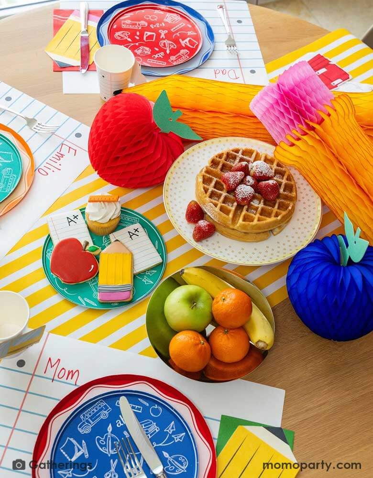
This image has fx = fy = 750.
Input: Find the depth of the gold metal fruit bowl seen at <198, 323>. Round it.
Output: 125 centimeters
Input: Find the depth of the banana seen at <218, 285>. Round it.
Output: 130 centimeters
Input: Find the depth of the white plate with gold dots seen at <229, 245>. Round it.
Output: 136 centimeters
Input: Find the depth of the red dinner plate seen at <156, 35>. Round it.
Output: 166 centimeters
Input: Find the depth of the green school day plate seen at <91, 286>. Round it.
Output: 132 centimeters
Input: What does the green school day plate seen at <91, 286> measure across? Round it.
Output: 21 centimeters
